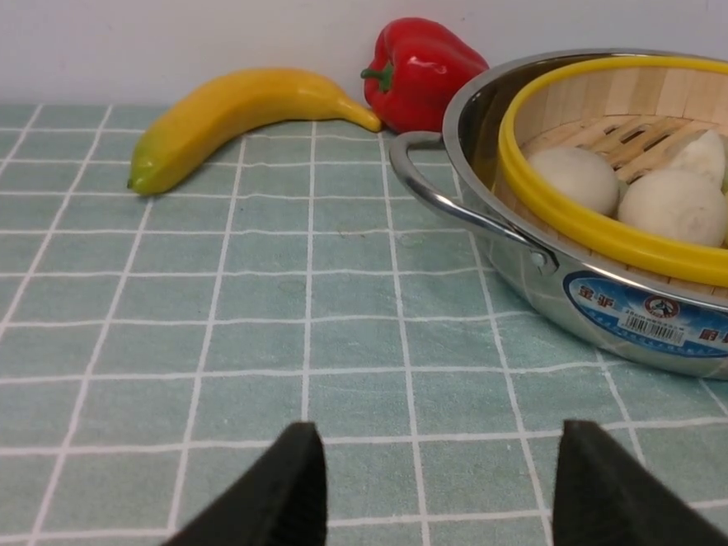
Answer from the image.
Tell me the distance from the viewpoint to the spot at (x=11, y=202).
[A] 7.9 inches [B] 3.7 inches [C] 16.8 inches
C
Would you say the pot at (x=664, y=322) is behind the spot at (x=185, y=59), depth-wise, from the camera's view?
[A] Yes [B] No
B
The spot at (x=378, y=16) or the spot at (x=567, y=175), farther from camera?
[A] the spot at (x=567, y=175) [B] the spot at (x=378, y=16)
B
Between the spot at (x=162, y=158) and the spot at (x=3, y=362), which is nearer the lens?
[A] the spot at (x=3, y=362) [B] the spot at (x=162, y=158)
A
Measure the spot at (x=279, y=154) to the pot at (x=664, y=322), straight line.
[A] 10.8 inches [B] 6.4 inches [C] 31.0 inches [D] 18.3 inches
A
How far into the scene is the spot at (x=279, y=154), counting from the camera?
[A] 18.9 inches [B] 30.7 inches
A
Please give distance of the spot at (x=185, y=59) from the spot at (x=162, y=158).
[A] 2.4 inches [B] 4.8 inches
B
What's the spatial distance between the spot at (x=11, y=202) and the spot at (x=3, y=362)?
[A] 23.7 inches [B] 11.1 inches [C] 2.4 inches [D] 5.2 inches
D
